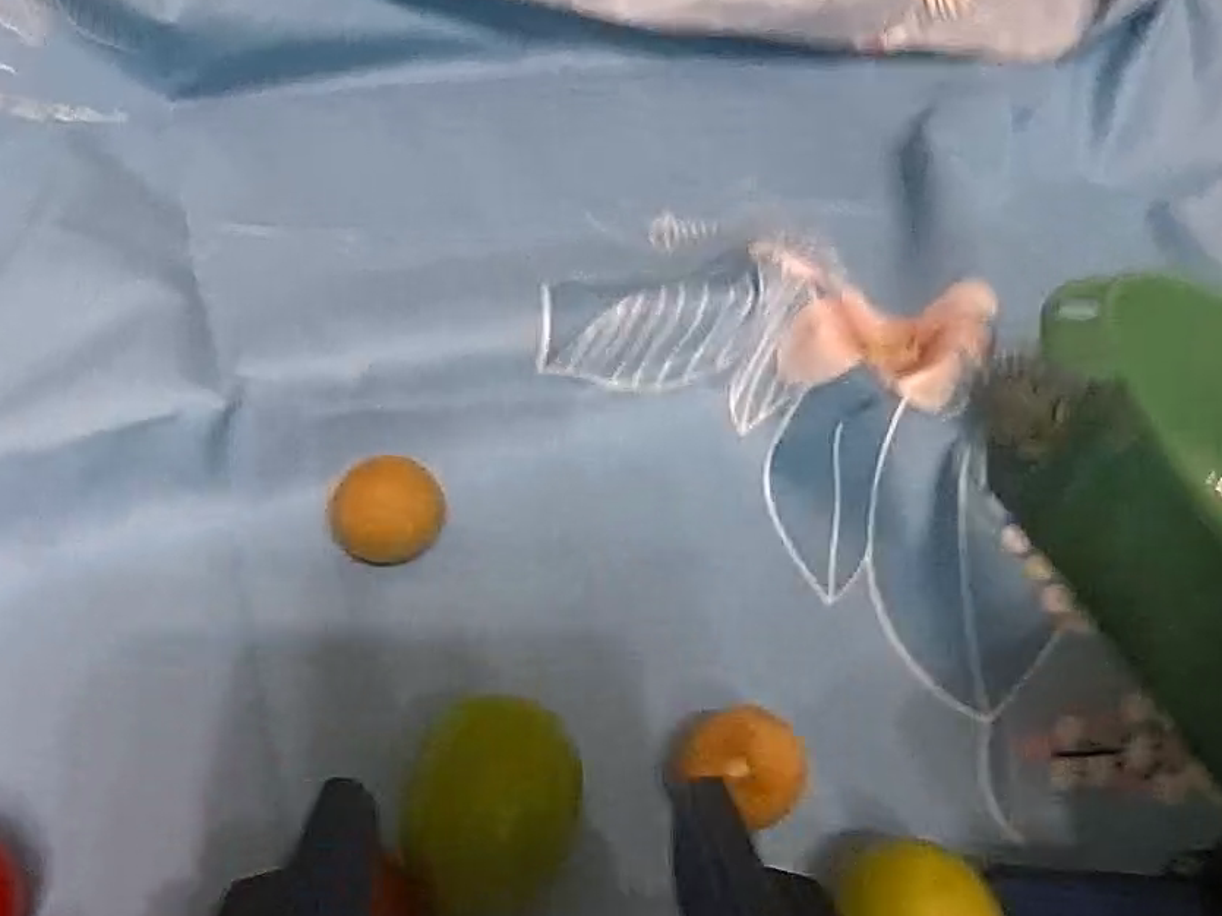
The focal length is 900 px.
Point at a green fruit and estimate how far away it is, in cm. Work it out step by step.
Position in the image: (499, 777)
Edges: (406, 805), (579, 829)
Size in the image = √((579 − 406)² + (829 − 805)²) = 175 px
Real size ≈ 3.2 cm
Distance = focal length × real size ÷ size in the image = 900 × 3.2 ÷ 175 = 16.5 cm
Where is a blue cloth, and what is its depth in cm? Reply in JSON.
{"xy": [60, 236], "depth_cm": 23.7}
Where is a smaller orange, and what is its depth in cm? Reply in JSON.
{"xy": [751, 751], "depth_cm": 17.2}
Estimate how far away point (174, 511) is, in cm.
20.8
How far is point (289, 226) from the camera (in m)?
0.30
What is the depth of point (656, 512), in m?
0.24
